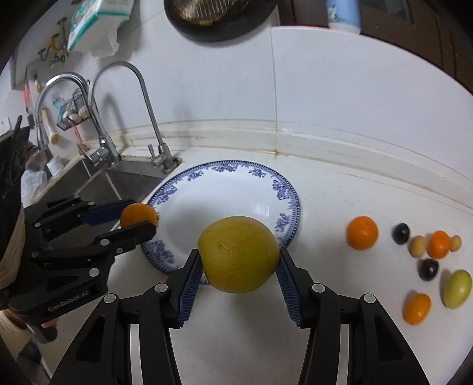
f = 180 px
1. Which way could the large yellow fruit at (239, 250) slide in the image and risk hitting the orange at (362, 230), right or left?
right
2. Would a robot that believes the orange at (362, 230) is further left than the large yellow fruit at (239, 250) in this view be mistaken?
yes
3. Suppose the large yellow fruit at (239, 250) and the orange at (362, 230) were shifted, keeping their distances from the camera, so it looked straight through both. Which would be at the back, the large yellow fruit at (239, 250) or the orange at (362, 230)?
the orange
